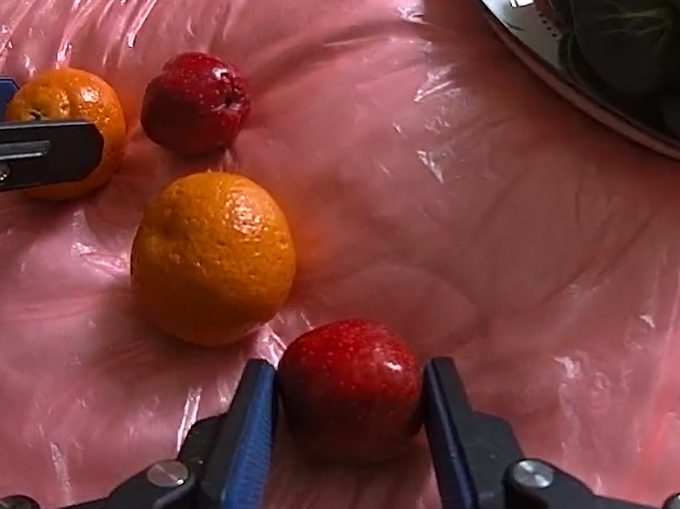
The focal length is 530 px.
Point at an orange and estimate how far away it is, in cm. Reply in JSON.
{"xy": [213, 261], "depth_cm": 11.9}
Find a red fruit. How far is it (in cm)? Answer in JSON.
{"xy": [347, 379], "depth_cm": 10.7}
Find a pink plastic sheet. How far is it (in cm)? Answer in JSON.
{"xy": [631, 293], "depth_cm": 13.0}
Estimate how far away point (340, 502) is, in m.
0.11
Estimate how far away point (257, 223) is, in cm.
12.6
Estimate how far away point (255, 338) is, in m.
0.14
